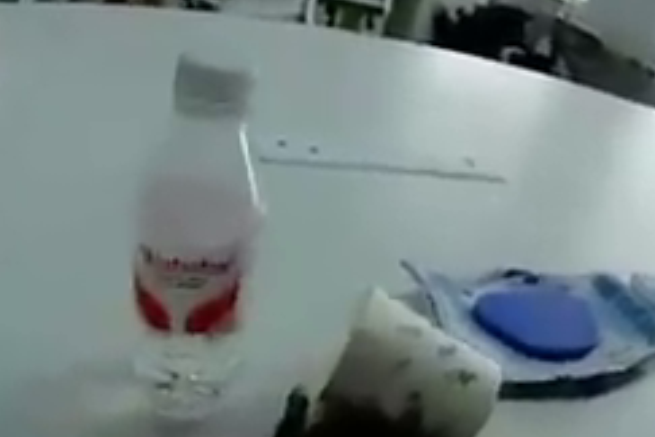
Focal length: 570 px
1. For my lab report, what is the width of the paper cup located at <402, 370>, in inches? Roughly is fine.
2 inches
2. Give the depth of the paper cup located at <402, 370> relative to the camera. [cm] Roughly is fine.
27 centimeters, roughly.
